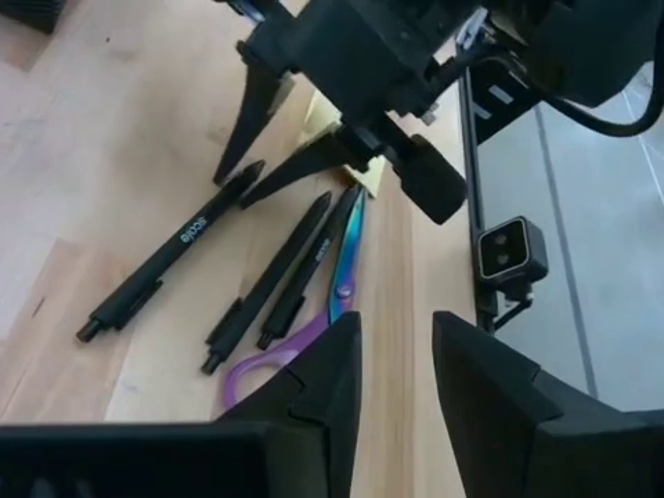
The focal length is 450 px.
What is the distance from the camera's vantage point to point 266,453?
3.5 centimetres

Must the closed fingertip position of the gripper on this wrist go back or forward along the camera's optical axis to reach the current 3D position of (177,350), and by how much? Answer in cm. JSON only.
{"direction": "forward", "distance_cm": 10.7}

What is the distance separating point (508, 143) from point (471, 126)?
2.109 metres

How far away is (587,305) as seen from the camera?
213.7cm

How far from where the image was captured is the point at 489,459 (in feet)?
0.234

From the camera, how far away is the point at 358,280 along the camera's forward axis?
0.964ft

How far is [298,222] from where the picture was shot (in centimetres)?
28.6

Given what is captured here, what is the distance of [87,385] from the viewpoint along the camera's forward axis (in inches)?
7.51

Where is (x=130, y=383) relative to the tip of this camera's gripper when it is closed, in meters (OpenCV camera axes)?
(-0.104, 0.039, 0.091)

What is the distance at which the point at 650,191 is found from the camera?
3307mm

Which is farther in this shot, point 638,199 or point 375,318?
point 638,199

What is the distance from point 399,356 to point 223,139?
0.176 m

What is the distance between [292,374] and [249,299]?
17.1 centimetres

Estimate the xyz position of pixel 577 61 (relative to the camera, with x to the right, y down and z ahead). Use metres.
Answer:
(0.097, -0.074, 0.171)

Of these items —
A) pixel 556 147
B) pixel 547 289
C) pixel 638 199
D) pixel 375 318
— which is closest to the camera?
pixel 375 318

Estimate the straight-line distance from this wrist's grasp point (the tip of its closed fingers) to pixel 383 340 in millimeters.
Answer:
180

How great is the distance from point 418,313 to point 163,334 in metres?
0.169

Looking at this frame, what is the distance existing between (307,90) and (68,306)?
224mm

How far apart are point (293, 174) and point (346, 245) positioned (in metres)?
0.063

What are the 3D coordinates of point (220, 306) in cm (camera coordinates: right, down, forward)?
(-5.7, 3.0, 23.6)

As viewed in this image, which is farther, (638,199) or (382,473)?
(638,199)

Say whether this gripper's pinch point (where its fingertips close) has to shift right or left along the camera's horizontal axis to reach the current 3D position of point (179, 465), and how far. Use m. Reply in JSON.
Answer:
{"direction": "left", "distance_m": 0.029}

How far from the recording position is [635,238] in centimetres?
279.3

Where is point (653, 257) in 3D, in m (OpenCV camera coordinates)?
(2.141, 0.059, 2.838)

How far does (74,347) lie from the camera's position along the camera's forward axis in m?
0.193

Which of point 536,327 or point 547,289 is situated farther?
point 547,289

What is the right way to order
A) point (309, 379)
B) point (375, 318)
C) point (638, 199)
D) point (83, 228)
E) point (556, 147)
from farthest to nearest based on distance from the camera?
point (638, 199)
point (556, 147)
point (375, 318)
point (83, 228)
point (309, 379)
